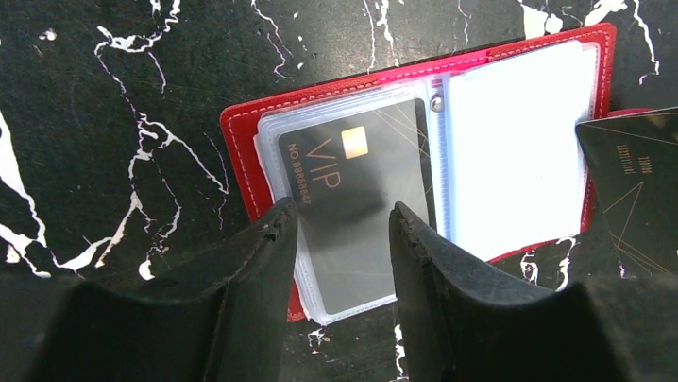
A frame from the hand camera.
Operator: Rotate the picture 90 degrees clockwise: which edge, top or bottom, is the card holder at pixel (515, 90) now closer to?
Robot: bottom
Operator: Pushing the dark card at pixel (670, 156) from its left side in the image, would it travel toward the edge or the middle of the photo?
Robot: the edge
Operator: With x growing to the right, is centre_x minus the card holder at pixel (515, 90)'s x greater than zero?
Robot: no
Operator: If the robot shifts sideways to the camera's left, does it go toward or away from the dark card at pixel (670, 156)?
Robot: away from
